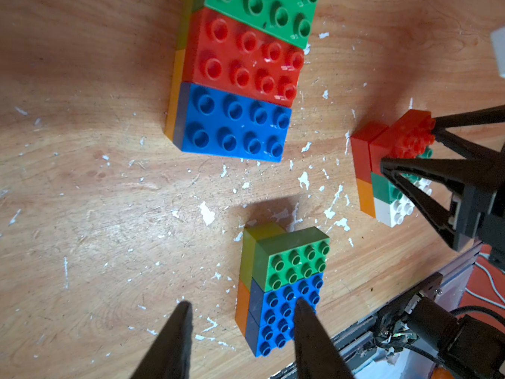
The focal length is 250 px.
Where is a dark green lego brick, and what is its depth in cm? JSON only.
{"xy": [289, 255], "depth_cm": 19.4}
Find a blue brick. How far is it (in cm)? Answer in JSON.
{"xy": [227, 125], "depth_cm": 13.4}
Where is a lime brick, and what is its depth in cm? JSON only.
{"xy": [255, 233], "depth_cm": 20.9}
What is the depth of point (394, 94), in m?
0.262
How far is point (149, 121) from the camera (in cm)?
15.2
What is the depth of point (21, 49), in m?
0.115
